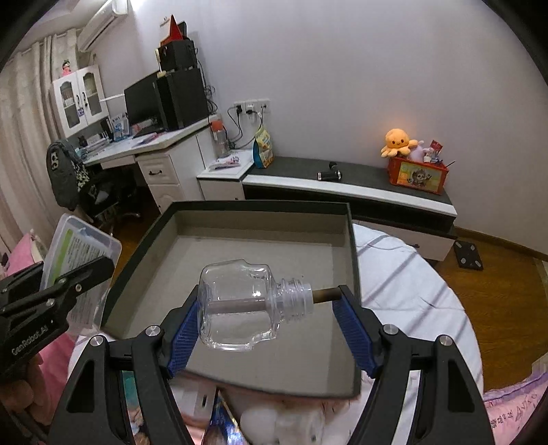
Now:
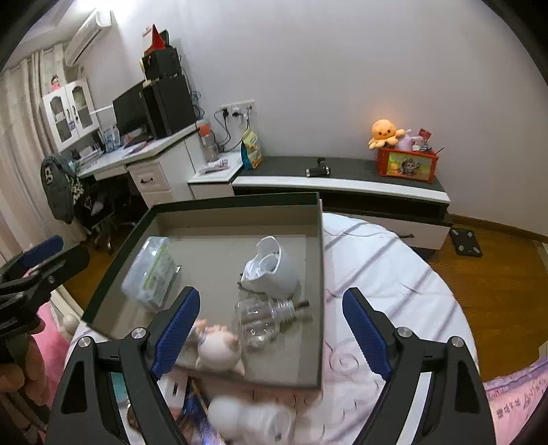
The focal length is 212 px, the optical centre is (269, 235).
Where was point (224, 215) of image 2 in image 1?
[248, 218]
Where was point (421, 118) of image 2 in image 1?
[431, 129]
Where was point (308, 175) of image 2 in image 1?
[320, 178]
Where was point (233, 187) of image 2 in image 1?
[243, 185]
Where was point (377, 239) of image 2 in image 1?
[399, 253]
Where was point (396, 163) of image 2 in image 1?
[407, 173]
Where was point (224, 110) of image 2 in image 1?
[238, 106]
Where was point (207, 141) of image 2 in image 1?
[218, 137]
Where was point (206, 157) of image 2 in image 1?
[217, 153]
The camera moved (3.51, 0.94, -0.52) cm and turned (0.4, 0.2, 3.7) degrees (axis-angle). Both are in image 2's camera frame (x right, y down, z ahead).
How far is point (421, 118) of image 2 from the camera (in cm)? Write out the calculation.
In image 1: (431, 129)
Lens distortion: too large to triangulate
Depth by eye ≈ 81.3 cm
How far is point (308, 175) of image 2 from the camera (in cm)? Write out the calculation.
In image 1: (320, 178)
Lens distortion: small
Corrected for the turn = (320, 178) rotated by (-0.4, -0.2, -3.7) degrees = (315, 176)
Parallax in x = 315 − 308 = 7 px, too small to triangulate
Depth by eye ≈ 100.9 cm
